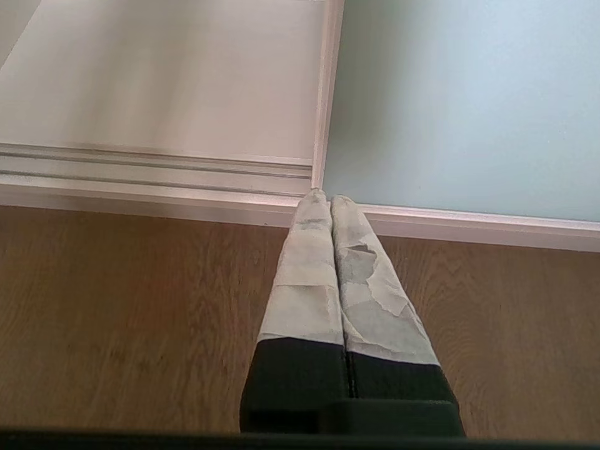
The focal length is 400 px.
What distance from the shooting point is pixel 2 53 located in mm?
829

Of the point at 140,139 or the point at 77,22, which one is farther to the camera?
the point at 77,22

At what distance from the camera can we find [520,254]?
2.534 feet

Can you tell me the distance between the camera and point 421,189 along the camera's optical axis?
64.5 centimetres

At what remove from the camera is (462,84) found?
458 millimetres

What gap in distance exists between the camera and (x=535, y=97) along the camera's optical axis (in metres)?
0.468

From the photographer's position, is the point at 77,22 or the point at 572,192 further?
the point at 77,22

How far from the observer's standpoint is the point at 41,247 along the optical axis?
73.6cm

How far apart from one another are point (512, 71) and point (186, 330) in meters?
0.601

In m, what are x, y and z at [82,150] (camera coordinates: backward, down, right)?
(-0.752, -0.142, -0.417)

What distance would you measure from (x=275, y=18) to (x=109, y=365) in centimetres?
79.4

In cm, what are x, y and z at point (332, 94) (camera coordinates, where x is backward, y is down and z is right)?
(-48.2, -15.6, 3.9)

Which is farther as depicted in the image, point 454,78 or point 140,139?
point 140,139

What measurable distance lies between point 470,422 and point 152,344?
0.533 metres

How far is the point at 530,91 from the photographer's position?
463 millimetres

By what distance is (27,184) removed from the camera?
71.7 centimetres

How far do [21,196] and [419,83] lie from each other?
0.735m

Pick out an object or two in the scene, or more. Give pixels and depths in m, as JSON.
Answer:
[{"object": "rail", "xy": [125, 169], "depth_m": 0.737}, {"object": "door", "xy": [513, 100], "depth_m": 0.475}, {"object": "floor", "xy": [76, 312], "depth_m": 0.685}]
